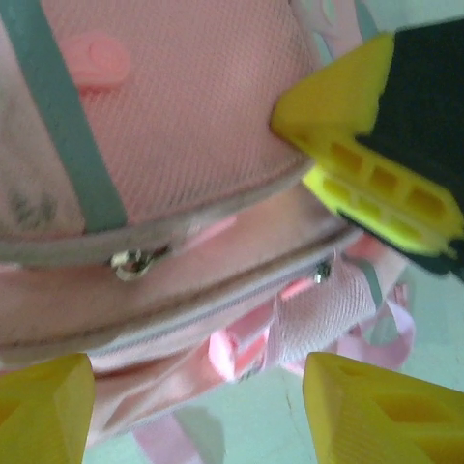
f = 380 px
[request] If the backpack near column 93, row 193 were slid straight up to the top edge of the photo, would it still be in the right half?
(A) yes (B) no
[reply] B
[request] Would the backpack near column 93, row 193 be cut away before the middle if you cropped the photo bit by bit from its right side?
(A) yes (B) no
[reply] B
